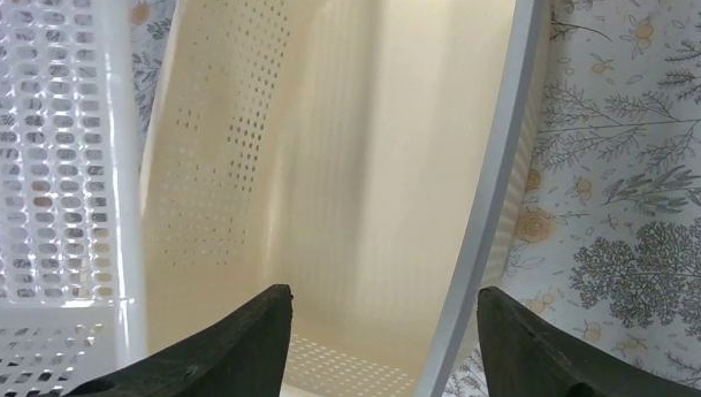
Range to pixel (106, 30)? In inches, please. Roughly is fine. 12
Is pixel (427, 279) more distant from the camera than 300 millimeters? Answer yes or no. yes
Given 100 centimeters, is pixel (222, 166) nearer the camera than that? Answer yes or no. yes
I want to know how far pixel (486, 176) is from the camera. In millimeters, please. 241
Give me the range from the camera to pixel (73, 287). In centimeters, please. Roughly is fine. 31
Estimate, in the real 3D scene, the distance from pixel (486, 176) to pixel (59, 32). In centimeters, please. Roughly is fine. 25
